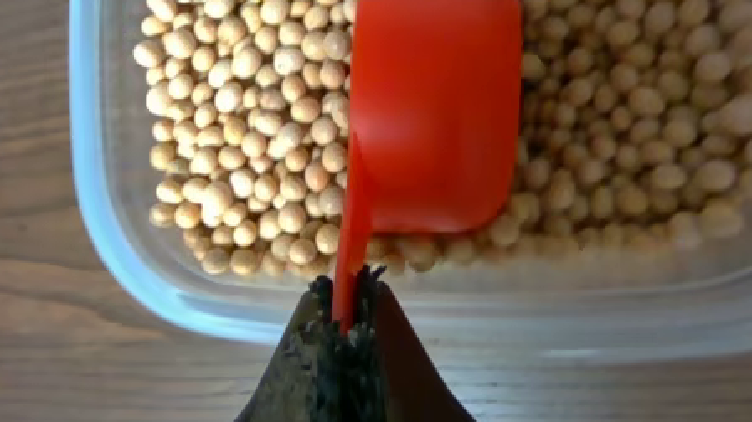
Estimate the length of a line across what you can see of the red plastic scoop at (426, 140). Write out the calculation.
Actual span ≈ 3.2 cm
Edges: (351, 135), (515, 147)
Span in the image = √((515 - 351)² + (147 - 135)²) = 164 px
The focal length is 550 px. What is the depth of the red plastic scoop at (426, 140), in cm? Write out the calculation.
Depth = focal length × actual span / span in the image = 550 × 3.2 / 164 = 10.7 cm
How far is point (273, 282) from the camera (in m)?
0.12
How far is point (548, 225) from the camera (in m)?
0.12
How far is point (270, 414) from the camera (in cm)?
6.2
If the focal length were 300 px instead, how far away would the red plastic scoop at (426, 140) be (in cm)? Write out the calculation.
Depth = focal length × actual span / span in the image = 300 × 3.2 / 164 = 5.9 cm
